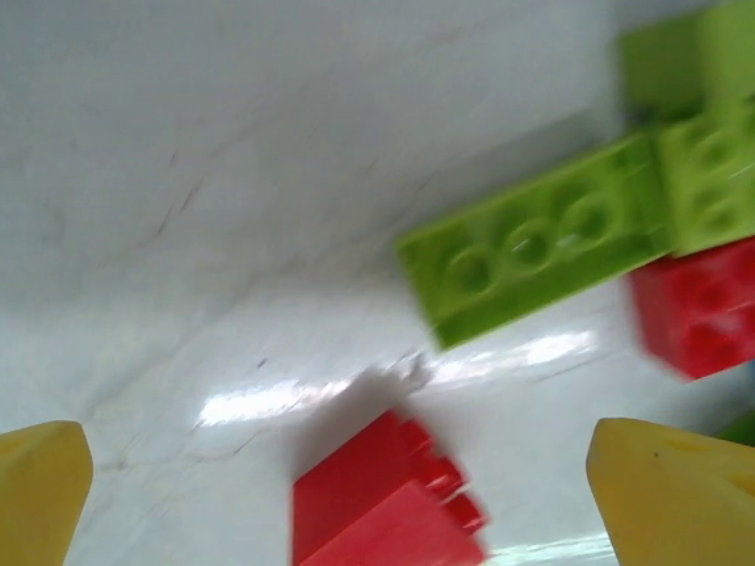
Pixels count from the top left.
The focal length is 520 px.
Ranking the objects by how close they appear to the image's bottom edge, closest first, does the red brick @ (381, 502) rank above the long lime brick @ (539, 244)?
yes

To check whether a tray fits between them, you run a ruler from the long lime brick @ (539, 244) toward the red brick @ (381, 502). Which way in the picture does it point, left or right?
left

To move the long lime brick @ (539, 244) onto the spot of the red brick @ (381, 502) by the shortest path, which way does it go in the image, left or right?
left

